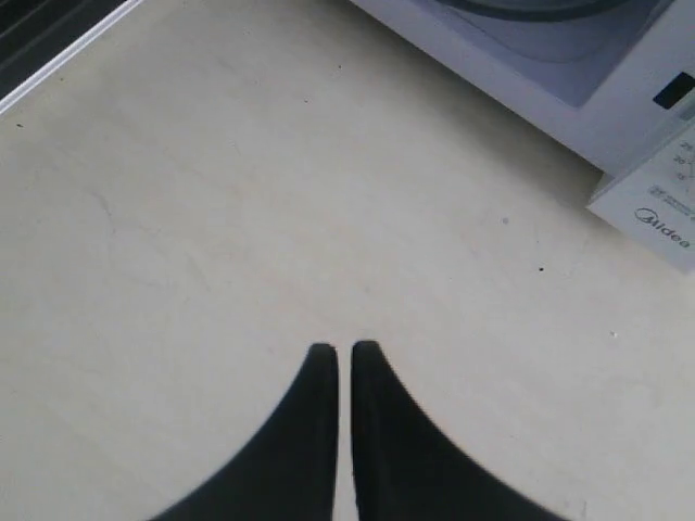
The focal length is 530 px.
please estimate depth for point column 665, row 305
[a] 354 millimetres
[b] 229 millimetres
[a] 354 millimetres
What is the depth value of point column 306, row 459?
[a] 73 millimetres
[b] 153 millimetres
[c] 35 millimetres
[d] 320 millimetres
[a] 73 millimetres
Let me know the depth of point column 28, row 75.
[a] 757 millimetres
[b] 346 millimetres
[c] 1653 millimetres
[b] 346 millimetres
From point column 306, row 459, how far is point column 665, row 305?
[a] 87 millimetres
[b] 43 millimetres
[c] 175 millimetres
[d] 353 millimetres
[d] 353 millimetres
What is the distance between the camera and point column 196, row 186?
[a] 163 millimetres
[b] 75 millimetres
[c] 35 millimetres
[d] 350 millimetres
[d] 350 millimetres
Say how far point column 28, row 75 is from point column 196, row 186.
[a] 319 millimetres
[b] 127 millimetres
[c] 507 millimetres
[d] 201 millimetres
[b] 127 millimetres
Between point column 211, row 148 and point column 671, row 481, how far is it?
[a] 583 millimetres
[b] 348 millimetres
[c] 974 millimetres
[b] 348 millimetres
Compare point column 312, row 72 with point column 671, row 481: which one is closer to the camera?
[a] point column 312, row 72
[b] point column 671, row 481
[b] point column 671, row 481
